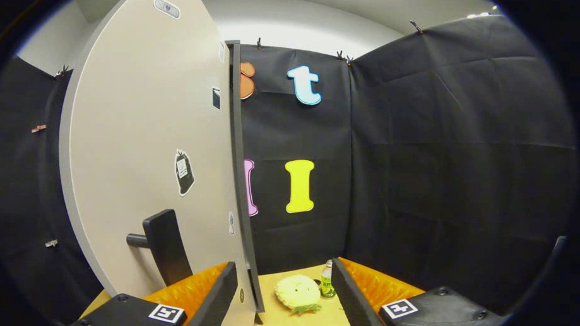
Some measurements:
1. does the spot at [420, 46] sit further than 0.5 metres away from the lens
Yes
2. What's the z-distance of the soft yellow toy located at [298, 293] from the camera? Roughly is fine. Answer in a sentence.
From the viewpoint of this photo, the soft yellow toy located at [298, 293] is 0.52 metres away.
3. Is the spot at [348, 34] farther from the camera than the spot at [377, 232]?
Yes
4. Checking: how far is the spot at [258, 122] from my camera right now? Roughly is fine. Answer in a sentence.
The spot at [258, 122] is at a depth of 0.96 metres.
5. The soft yellow toy located at [298, 293] from the spot at [348, 34], distance? Roughly is fine. Answer in a sentence.
The direct distance between the soft yellow toy located at [298, 293] and the spot at [348, 34] works out to 1.76 metres.
6. Okay, the spot at [269, 181] versus the spot at [286, 285]: which one's closer to the camera? Answer in a sentence.
From the camera's viewpoint, the closer of the spot at [269, 181] and the spot at [286, 285] is the spot at [286, 285].
7. Camera-to-spot at [355, 174] range? Roughly is fine. Answer in a sentence.
From the viewpoint of this photo, the spot at [355, 174] is 1.12 metres away.
